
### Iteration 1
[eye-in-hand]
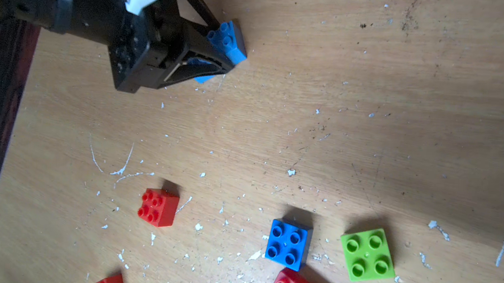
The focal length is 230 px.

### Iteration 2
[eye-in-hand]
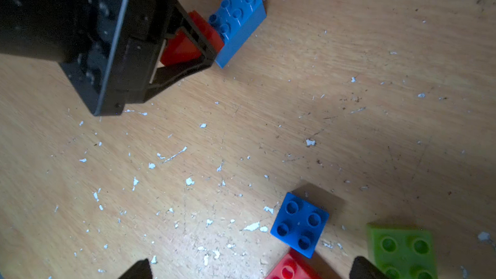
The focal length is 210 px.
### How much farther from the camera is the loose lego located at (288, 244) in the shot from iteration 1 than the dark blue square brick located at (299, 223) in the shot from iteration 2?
4.4 centimetres

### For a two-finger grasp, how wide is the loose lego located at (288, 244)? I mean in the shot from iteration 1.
Approximately 3.4 centimetres

